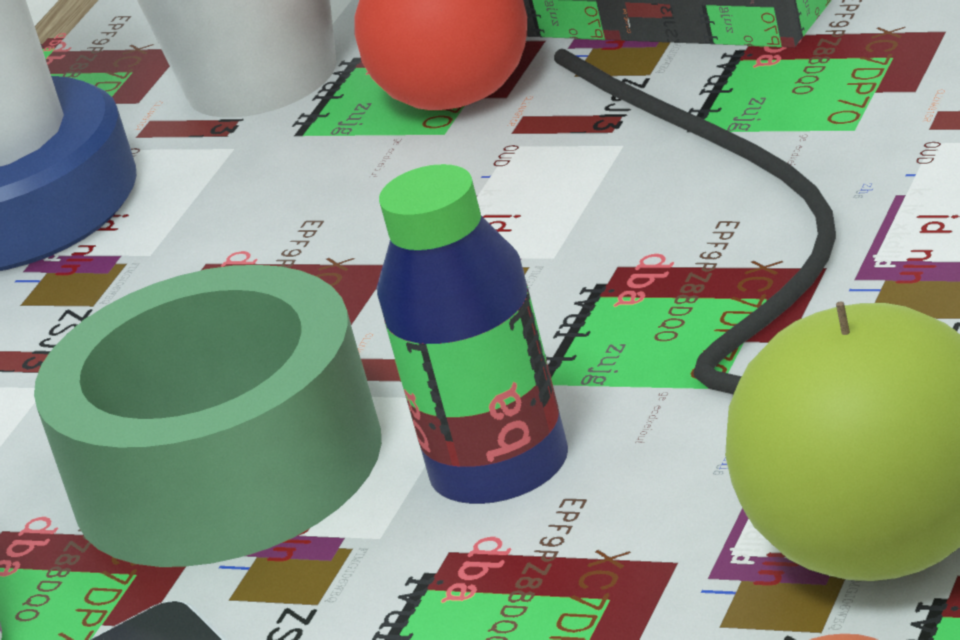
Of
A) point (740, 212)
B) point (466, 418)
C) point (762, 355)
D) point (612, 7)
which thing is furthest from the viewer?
point (612, 7)

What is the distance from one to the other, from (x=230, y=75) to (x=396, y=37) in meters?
0.09

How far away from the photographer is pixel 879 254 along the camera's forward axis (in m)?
1.16

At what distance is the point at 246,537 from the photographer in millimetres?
1091

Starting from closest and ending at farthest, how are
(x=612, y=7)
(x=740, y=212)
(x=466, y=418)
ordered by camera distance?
(x=466, y=418), (x=740, y=212), (x=612, y=7)

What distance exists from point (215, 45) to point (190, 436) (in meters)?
0.30

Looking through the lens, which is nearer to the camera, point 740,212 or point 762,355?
point 762,355

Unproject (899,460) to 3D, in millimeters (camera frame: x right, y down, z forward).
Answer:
(120, 40, 960)

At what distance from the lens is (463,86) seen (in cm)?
129.8

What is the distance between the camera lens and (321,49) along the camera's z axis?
136.2 cm

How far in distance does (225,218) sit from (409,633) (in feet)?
0.98

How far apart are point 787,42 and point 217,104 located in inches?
9.17

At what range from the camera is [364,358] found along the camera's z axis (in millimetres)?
1181

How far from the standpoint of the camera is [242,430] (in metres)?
1.07

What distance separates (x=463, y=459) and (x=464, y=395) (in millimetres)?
25

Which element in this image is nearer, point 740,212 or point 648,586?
point 648,586

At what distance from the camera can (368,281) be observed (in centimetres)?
122.6

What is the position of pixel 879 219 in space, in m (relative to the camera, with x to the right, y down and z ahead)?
(0.140, -0.035, 1.183)

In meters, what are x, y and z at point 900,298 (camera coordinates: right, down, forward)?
(0.142, -0.007, 1.137)

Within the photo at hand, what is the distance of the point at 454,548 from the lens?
107.1cm

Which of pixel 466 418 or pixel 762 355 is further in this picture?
pixel 466 418

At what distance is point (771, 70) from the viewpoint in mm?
1294

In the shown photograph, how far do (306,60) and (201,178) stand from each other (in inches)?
2.78
